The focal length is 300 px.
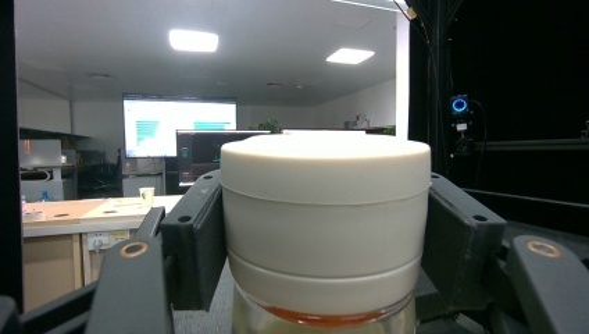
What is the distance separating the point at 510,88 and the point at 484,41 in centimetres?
20.5

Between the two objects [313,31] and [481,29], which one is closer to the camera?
[481,29]

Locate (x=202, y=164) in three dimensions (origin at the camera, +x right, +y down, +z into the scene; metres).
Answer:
(-0.489, -0.015, 1.602)

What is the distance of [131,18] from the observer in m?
2.78

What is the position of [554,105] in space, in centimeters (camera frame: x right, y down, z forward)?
(82.2, -19.7, 94.3)

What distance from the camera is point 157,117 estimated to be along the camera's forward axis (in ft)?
11.38

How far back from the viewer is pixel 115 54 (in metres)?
3.50

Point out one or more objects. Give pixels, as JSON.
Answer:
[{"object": "white lid", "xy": [324, 202]}]

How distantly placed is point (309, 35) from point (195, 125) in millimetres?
1654

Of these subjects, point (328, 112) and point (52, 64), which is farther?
point (328, 112)

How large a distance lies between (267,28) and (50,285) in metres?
2.69

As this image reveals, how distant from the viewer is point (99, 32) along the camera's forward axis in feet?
9.88

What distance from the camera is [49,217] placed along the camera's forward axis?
1177mm

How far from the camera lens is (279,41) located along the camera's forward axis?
326.0cm

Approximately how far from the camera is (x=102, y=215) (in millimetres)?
1211

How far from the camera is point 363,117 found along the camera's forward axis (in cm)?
501.5

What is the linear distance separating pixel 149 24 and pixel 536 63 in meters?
3.07

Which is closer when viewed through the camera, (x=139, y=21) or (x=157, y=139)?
(x=139, y=21)
